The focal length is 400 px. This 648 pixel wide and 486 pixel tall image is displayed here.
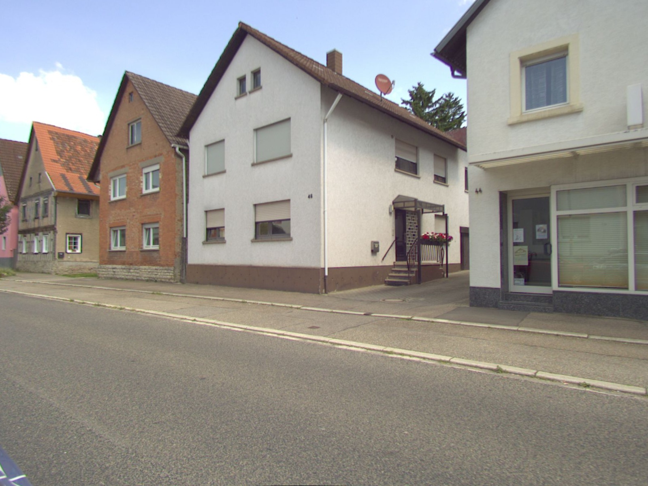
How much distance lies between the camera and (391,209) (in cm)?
1556

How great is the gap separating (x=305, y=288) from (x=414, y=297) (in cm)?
336

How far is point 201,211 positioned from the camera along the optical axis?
668 inches

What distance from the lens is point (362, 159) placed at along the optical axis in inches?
564

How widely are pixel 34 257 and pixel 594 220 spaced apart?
119 ft

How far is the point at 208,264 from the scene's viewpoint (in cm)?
1656

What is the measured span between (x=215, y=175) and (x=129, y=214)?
282 inches

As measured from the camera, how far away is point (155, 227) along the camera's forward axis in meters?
19.1

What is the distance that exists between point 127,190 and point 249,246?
10.0 m

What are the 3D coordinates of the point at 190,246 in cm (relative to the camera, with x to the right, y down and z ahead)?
(-589, 15, 1748)

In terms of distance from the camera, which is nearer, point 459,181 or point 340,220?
point 340,220

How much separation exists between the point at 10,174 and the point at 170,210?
92.8 feet

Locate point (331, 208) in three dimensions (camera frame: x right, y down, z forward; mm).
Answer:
(246, -1079, 12972)

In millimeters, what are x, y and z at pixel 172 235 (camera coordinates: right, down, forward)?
(-6819, -326, 17880)

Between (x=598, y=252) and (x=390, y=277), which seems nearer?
(x=598, y=252)

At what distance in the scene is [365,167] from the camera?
14464 mm

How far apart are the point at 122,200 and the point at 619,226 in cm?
2100

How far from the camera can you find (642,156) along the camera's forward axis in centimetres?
762

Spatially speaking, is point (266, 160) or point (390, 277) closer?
point (266, 160)

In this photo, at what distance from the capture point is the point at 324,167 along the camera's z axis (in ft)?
41.7

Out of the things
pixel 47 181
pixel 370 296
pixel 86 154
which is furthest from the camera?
pixel 86 154

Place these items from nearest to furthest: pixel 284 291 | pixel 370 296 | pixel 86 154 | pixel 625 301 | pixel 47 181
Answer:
pixel 625 301 → pixel 370 296 → pixel 284 291 → pixel 47 181 → pixel 86 154

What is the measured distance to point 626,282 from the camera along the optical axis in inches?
308
